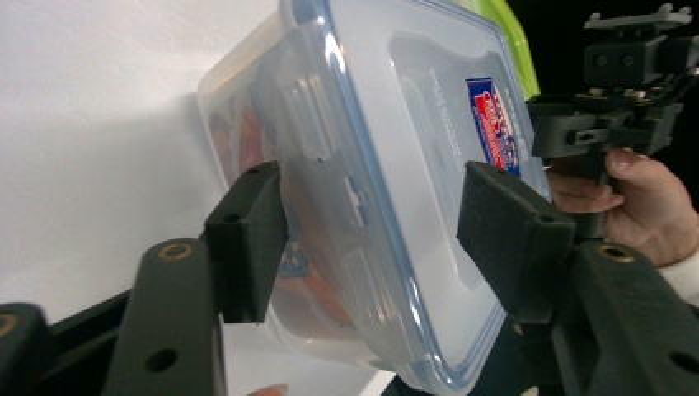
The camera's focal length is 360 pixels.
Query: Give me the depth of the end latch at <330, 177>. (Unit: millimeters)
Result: 78 mm
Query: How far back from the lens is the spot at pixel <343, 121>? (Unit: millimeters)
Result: 74 mm
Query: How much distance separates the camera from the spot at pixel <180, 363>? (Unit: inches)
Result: 1.7 in
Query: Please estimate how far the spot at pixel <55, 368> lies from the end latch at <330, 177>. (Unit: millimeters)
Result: 55 mm
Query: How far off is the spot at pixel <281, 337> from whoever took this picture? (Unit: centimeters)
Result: 13.1 cm
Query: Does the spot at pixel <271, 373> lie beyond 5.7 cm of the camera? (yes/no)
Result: yes
